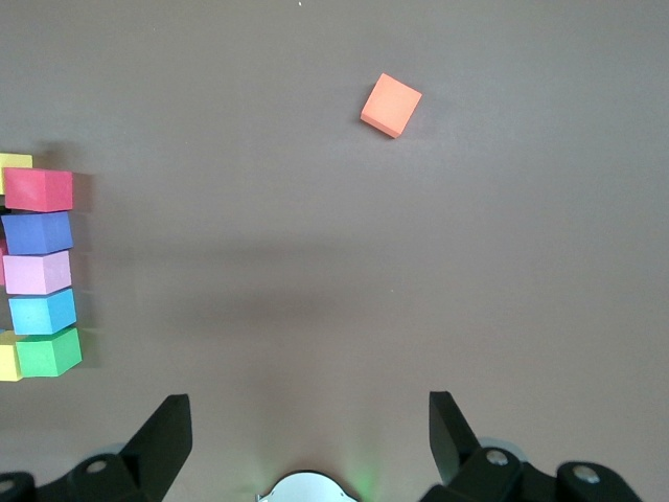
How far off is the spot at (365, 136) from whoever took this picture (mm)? 615 mm.
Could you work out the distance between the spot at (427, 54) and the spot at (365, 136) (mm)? 146 mm.
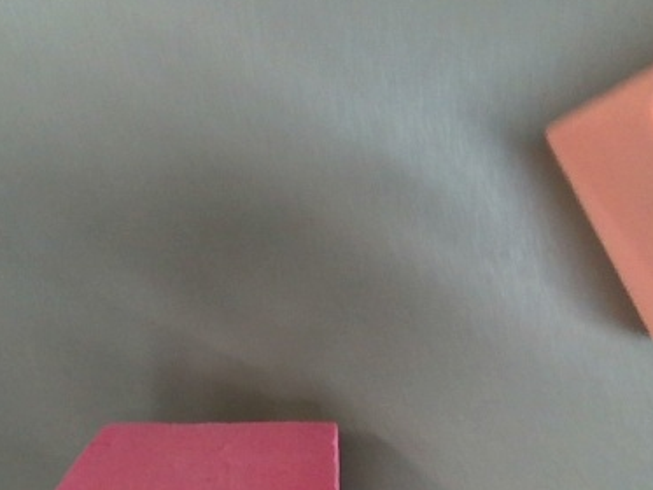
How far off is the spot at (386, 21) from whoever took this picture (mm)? 178 mm.
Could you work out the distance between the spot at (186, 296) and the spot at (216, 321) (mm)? 11 mm.
